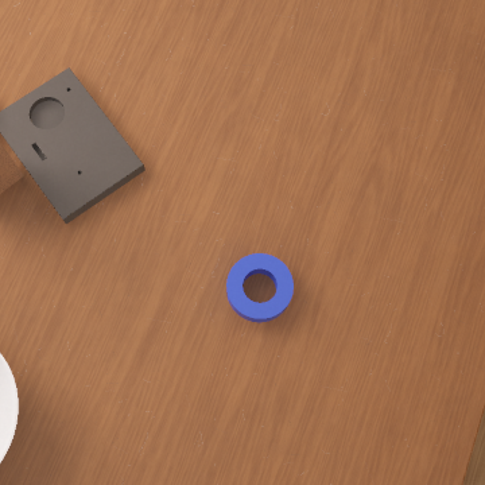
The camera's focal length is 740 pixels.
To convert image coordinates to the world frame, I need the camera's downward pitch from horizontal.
74°
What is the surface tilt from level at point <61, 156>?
0°
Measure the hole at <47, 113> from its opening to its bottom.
0.8 centimetres
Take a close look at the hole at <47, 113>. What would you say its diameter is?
3.5 centimetres
